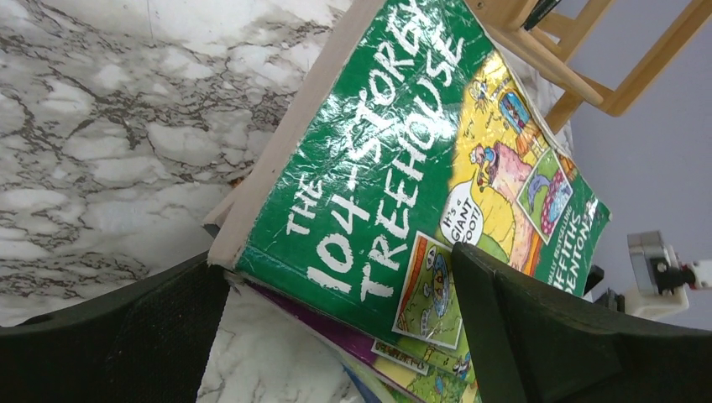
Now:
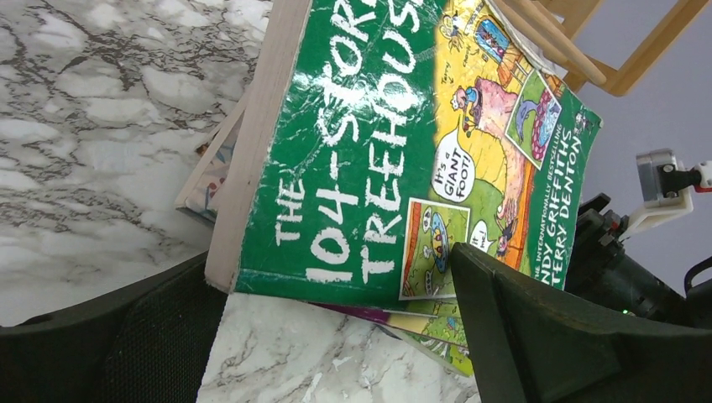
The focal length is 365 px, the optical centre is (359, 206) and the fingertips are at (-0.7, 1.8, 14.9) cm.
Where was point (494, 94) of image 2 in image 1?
[511, 160]
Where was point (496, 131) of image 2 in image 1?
[508, 194]
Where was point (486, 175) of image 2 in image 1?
[493, 233]
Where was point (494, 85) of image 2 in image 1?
[512, 152]
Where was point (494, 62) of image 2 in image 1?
[514, 132]
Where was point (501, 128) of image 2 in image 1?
[513, 194]
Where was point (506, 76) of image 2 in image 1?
[524, 148]
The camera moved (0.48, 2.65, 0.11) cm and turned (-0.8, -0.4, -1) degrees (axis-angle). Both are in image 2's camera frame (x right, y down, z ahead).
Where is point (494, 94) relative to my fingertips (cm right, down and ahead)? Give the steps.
In image 1: (511, 160)
Lens distortion: small
With the camera's turn undone = (511, 160) rotated by (0.8, 0.4, 1) degrees = (515, 157)
Shift in y = 157 - 94 = 63 px
Pixels from centre = 157 - 206 = -49 px
Depth = (focal length * move down - pixels from centre * move ahead) / shift = (365 * 2.65 - (-49) * 0.11) / 63 = (967.25 - (-5.39)) / 63 = 972.64 / 63 = 15.4 cm
Right of the camera = (x - centre x) * depth / focal length = (494 - 359) * 15.4 / 365 = 5.7 cm
Down from the camera = (y - centre y) * depth / focal length = (94 - 206) * 15.4 / 365 = -4.7 cm
From the fingertips = (right, down, depth) - fingertips = (5.7, -4.7, 15.4) - (-0.7, 1.8, 14.9) = (6.4, -6.5, 0.5) cm
Is that point where the fingertips would close? no
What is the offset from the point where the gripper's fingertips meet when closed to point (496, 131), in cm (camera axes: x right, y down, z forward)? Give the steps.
In image 1: (508, 194)
Lens distortion: small
With the camera's turn undone = (508, 194) rotated by (0.8, 0.4, 1) degrees = (511, 191)
Shift in y = 191 - 131 = 60 px
Pixels from centre = 191 - 206 = -15 px
Depth = (focal length * move down - pixels from centre * move ahead) / shift = (365 * 2.65 - (-15) * 0.11) / 60 = (967.25 - (-1.65)) / 60 = 968.9 / 60 = 16.1 cm
Right of the camera = (x - centre x) * depth / focal length = (496 - 359) * 16.1 / 365 = 6.0 cm
Down from the camera = (y - centre y) * depth / focal length = (131 - 206) * 16.1 / 365 = -3.3 cm
From the fingertips = (right, down, depth) - fingertips = (6.0, -3.3, 16.1) - (-0.7, 1.8, 14.9) = (6.7, -5.1, 1.2) cm
Is that point where the fingertips would close? no
